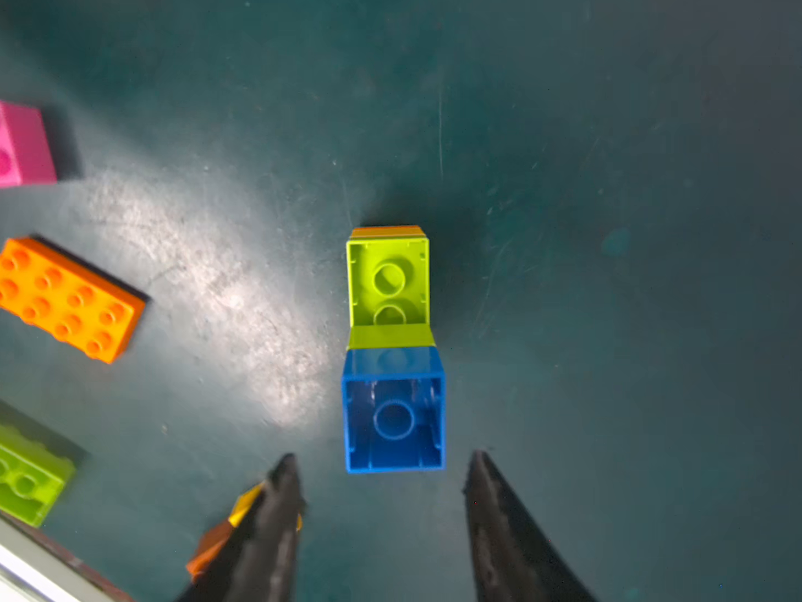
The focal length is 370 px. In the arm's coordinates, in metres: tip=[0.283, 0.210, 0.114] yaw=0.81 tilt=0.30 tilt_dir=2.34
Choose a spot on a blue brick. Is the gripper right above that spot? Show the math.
Blue brick: at (392, 410)
Going straight down, the gripper lands at: (378, 410)
Error right in the picture ~ 0.005 m
Error up in the picture ~ -0.001 m
Picture right, in the arm's axes = (cos(yaw), sin(yaw)) = (cos(0.81), sin(0.81)) = (0.689, 0.724)
Picture up, in the arm's axes = (-sin(yaw), cos(yaw)) = (-0.724, 0.689)
Move = error right * picture right + error up * picture up = 0.005 * (0.689, 0.724) + (-0.001) * (-0.724, 0.689) = (0.004, 0.003) m
Target = tip + move = (0.283, 0.210) + (0.004, 0.003) = (0.287, 0.213) m
Distance to move = sqrt(0.004**2 + 0.003**2) = 0.005 m
Lined up (within 0.02 m)? 0.005 < 0.02, so yes
